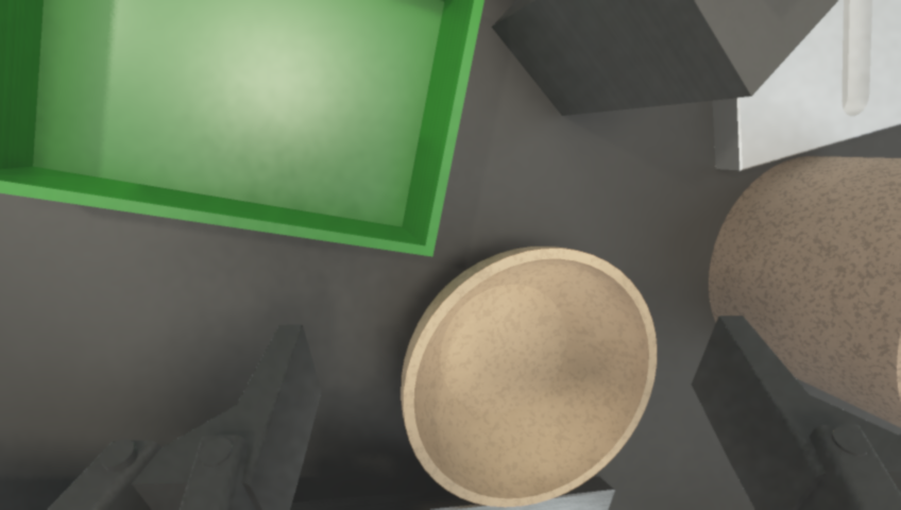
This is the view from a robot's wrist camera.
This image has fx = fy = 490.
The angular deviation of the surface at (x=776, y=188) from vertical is 0 deg.
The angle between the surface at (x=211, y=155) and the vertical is 90 deg.
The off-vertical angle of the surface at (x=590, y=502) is 78 deg.
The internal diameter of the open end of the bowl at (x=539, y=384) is 3 inches.
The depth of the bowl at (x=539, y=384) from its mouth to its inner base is 1 inch.
